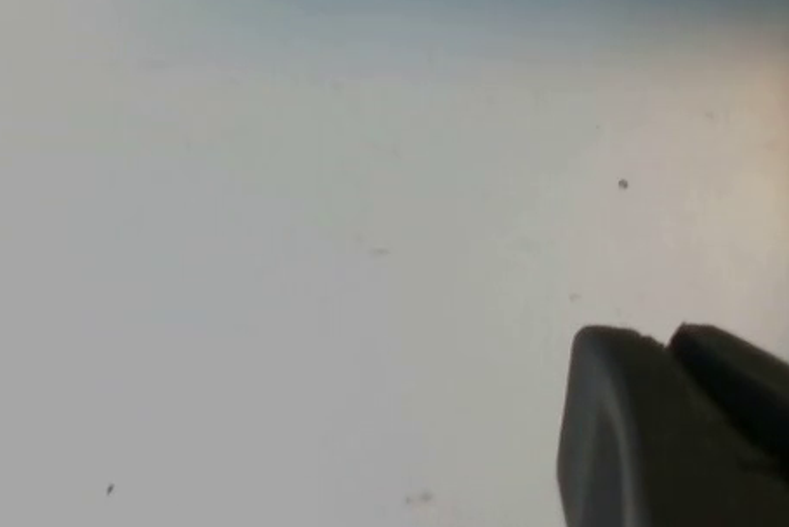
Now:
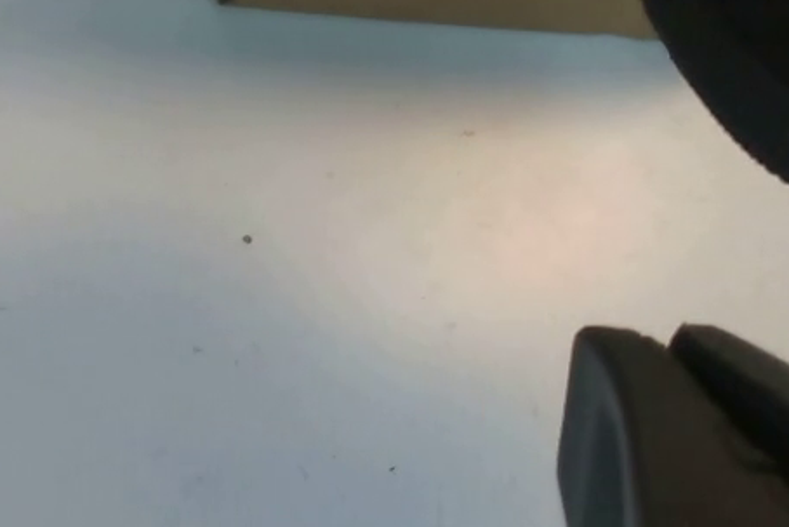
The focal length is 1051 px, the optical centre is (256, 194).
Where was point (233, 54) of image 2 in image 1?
out of view
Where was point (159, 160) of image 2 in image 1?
[527, 107]
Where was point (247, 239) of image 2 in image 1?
[623, 184]
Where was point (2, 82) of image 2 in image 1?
[371, 38]
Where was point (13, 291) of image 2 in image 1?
[392, 238]
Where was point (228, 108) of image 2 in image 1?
[597, 49]
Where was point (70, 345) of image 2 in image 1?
[449, 290]
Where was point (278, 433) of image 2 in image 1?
hidden
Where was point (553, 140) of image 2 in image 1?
out of view
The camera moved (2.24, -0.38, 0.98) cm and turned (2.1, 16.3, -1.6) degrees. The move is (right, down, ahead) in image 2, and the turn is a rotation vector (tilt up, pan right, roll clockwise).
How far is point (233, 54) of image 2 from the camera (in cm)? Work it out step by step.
Match in image 1: out of view, so can't triangulate
Depth ≈ 40.5 cm
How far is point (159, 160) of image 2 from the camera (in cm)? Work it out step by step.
Match in image 1: (527, 107)
Lens distortion: small
With the camera's turn undone = (527, 107) rotated by (-2.1, -16.3, 1.6) degrees = (224, 151)
Parallax in x = 224 − 159 = 65 px
Pixels from centre = 224 − 256 = -32 px
Depth = (focal length × move right − pixels from centre × move ahead) / parallax = (1051 × 2.24 − (-32) × 0.98) / 65 = (2354.24 − (-31.36)) / 65 = 2385.6 / 65 = 36.7 cm
